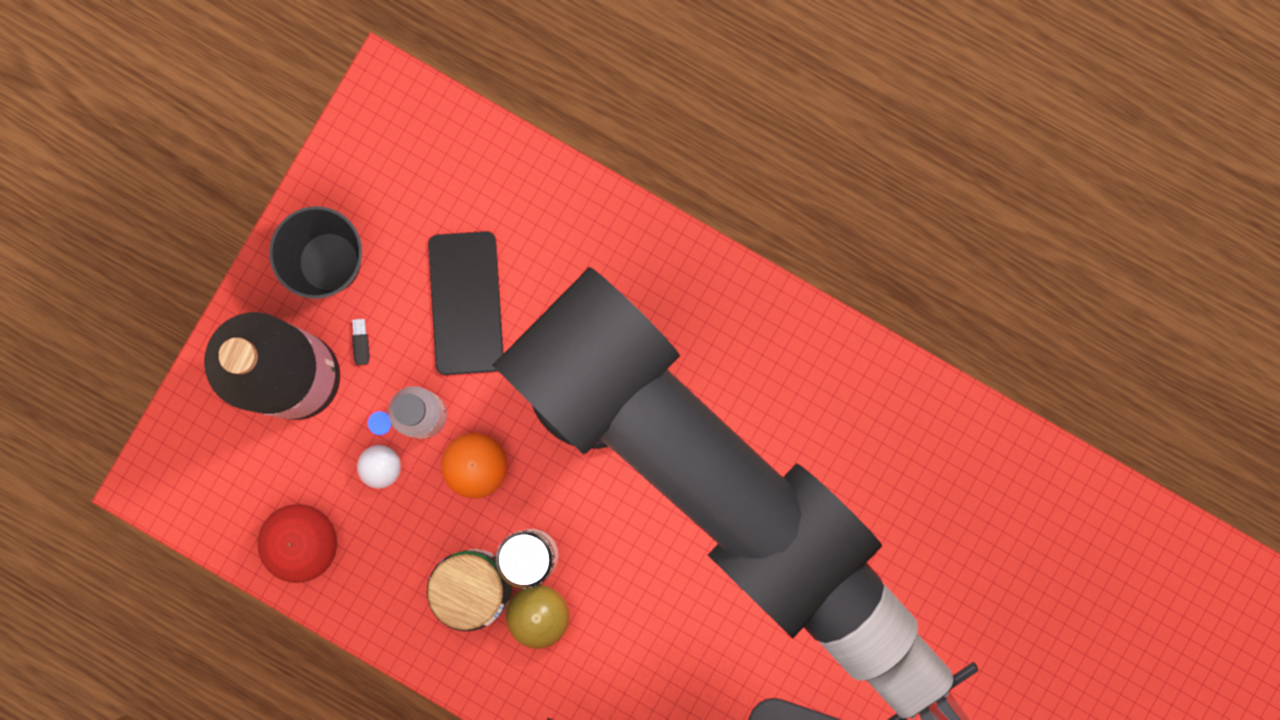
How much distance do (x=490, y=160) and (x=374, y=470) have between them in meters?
0.332

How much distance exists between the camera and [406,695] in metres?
3.016

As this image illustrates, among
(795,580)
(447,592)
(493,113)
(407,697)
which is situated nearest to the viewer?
(795,580)

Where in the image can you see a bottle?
[417, 412]

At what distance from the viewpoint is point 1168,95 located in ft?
10.067

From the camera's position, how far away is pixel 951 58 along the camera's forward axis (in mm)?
3073

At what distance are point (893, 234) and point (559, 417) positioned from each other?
63.02 inches

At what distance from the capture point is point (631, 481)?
2102mm

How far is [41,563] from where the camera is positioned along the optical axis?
302.9cm

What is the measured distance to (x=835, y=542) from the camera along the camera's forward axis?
64.84 inches

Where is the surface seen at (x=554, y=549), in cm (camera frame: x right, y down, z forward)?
(-8.2, 18.2, 203.1)

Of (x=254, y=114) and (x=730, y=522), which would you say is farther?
(x=254, y=114)

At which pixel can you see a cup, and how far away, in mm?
(316, 252), 2113 mm

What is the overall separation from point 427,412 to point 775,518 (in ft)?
1.578

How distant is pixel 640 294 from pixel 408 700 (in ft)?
3.632

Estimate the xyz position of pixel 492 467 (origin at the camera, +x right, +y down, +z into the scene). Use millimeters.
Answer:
(-143, 104, 2048)

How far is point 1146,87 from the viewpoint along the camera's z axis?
10.070ft

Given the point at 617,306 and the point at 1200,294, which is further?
the point at 1200,294

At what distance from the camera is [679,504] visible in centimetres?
162.5
